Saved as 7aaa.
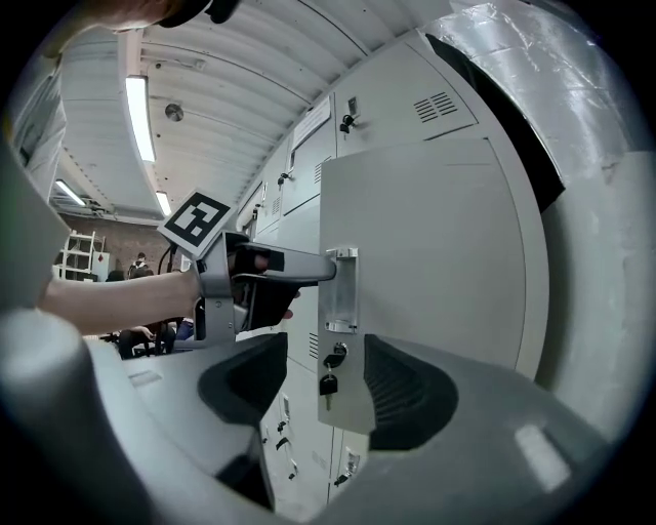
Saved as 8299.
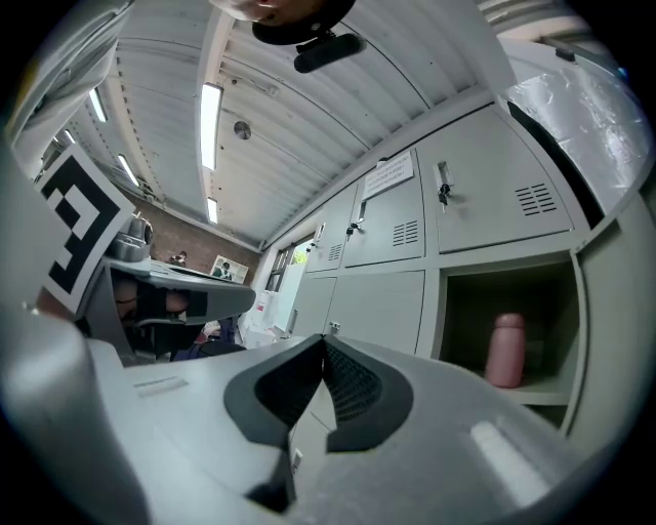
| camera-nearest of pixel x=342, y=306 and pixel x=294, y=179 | Pixel x=342, y=306. |
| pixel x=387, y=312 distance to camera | 315 mm. |
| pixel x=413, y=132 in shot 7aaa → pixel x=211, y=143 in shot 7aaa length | 2502 mm. |
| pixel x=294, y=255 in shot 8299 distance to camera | 3447 mm. |
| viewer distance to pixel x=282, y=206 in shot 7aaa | 546 mm. |
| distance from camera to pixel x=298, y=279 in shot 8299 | 2723 mm. |
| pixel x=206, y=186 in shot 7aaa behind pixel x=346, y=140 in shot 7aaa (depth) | 2087 mm. |
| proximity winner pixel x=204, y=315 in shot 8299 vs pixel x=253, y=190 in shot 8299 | Pixel x=204, y=315 in shot 8299. |
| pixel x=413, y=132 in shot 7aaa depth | 202 mm. |
